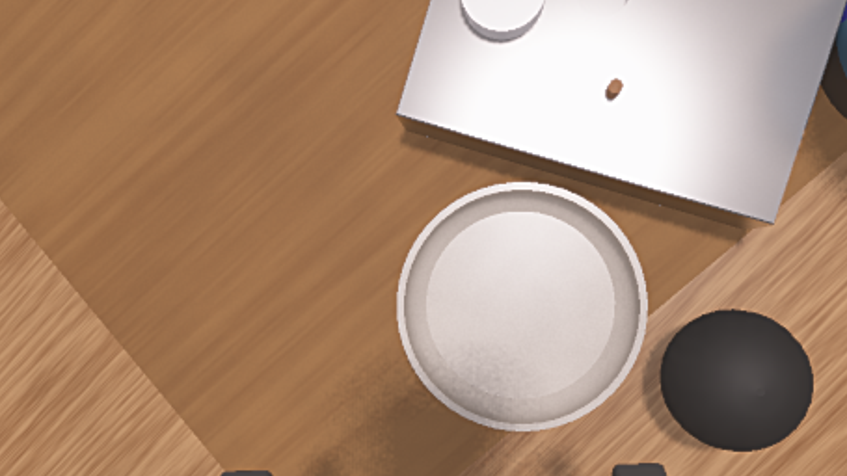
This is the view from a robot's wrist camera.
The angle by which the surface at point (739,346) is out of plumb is 53 deg.
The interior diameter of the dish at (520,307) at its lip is 2.9 in.
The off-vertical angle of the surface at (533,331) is 90 deg.
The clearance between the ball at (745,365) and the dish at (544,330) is 0.3 in.
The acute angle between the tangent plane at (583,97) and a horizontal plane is 0 deg.
